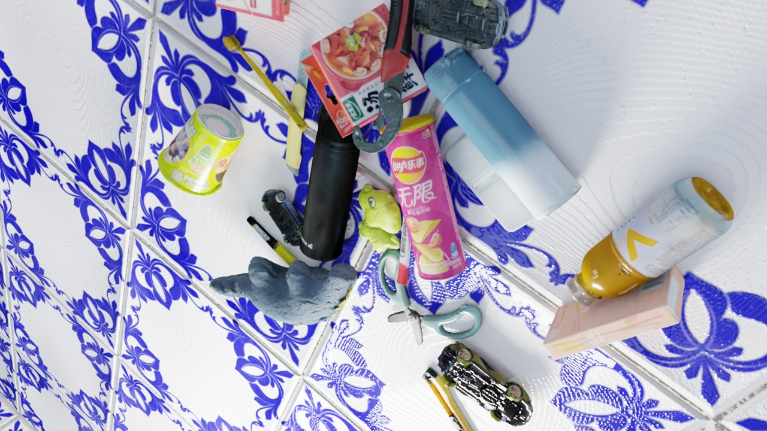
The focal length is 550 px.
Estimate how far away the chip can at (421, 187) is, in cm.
72.3
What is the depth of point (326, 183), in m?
0.78
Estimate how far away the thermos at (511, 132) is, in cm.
63.7
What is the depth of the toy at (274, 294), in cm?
91.3
